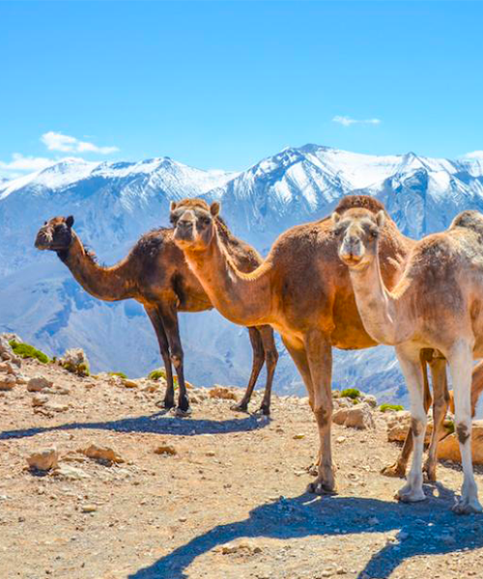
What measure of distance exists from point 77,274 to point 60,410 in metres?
3.60

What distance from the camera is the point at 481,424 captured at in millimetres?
13656

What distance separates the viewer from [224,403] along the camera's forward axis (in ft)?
67.4

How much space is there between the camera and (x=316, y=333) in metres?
11.6

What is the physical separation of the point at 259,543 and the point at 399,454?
4461 millimetres

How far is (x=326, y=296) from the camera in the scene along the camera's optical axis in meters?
11.7

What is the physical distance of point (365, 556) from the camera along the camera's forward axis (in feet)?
28.8

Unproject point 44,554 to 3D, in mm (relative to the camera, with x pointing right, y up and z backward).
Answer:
(-2234, -3014, -9289)

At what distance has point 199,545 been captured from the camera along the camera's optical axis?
9.53 metres

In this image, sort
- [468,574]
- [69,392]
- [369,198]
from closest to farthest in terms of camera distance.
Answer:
[468,574] → [369,198] → [69,392]

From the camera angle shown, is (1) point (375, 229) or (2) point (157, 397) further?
(2) point (157, 397)

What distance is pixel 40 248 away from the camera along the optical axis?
19.2 meters

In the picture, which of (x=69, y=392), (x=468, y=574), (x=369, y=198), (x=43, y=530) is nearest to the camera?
(x=468, y=574)

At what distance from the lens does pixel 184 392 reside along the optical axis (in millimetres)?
18641

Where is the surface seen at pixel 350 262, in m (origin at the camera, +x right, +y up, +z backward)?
(1.22, 0.30, -9.20)

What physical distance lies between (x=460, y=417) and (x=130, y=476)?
197 inches

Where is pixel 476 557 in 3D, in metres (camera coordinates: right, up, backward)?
(2.46, -2.81, -8.56)

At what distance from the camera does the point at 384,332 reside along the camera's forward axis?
9.80m

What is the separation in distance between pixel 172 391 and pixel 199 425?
2.28 meters

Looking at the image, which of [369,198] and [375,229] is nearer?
[375,229]

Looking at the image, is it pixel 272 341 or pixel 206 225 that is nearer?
pixel 206 225

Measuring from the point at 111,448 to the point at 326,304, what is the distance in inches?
171

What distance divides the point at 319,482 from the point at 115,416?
277 inches
